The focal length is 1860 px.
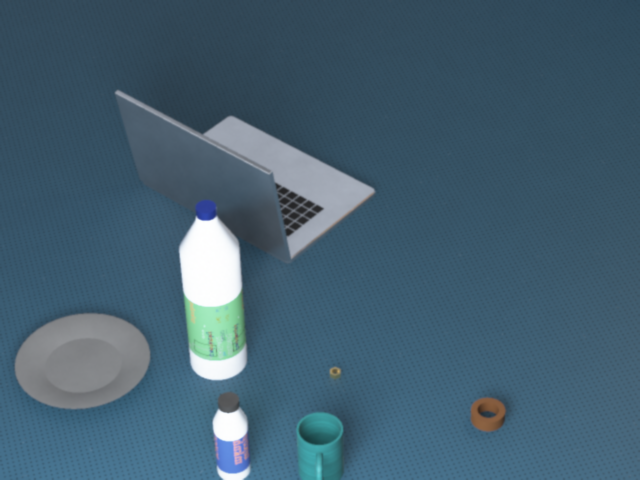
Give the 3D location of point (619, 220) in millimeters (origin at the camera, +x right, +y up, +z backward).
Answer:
(502, 33, -3118)

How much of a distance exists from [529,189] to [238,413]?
79.8 centimetres

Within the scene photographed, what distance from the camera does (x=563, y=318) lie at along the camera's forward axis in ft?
9.655

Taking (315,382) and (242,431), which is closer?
(242,431)

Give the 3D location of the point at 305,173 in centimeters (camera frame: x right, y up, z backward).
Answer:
(-2.5, 11.5, -321.4)

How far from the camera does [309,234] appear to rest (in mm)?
3092

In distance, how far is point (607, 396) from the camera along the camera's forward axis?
9.228ft

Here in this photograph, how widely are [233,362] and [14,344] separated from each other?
35.9 cm

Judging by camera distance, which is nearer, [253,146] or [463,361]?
[463,361]

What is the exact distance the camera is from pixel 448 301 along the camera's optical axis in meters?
2.979

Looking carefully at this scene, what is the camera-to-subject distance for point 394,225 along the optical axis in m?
3.123

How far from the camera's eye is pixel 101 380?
9.382 ft

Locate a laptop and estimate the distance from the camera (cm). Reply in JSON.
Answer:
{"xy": [241, 180], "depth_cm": 296.8}

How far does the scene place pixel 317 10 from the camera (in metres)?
3.608

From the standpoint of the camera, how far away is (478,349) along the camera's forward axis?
2.895 m

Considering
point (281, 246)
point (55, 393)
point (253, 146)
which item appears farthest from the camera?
point (253, 146)

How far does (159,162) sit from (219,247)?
0.457 meters

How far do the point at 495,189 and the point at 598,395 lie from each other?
50.7 cm
